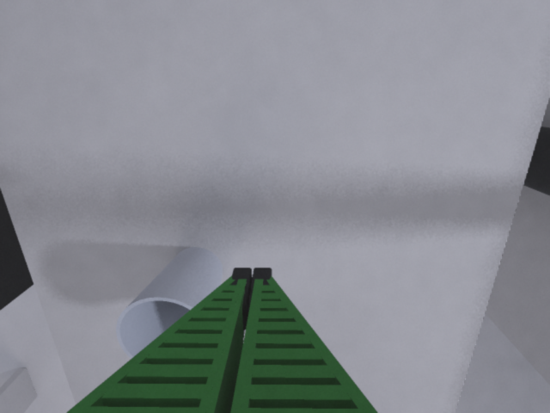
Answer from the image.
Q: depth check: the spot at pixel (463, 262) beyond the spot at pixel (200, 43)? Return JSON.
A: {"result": true}
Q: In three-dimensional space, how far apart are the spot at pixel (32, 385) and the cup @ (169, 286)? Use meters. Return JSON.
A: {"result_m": 1.966}
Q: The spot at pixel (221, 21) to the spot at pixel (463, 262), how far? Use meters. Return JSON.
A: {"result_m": 0.325}
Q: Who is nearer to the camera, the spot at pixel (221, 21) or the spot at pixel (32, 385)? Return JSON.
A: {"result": "spot at pixel (221, 21)"}
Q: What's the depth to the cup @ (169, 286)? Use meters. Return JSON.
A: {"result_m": 0.239}
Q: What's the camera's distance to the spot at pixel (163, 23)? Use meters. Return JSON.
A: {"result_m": 0.245}
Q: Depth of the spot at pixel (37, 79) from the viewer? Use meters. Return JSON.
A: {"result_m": 0.262}
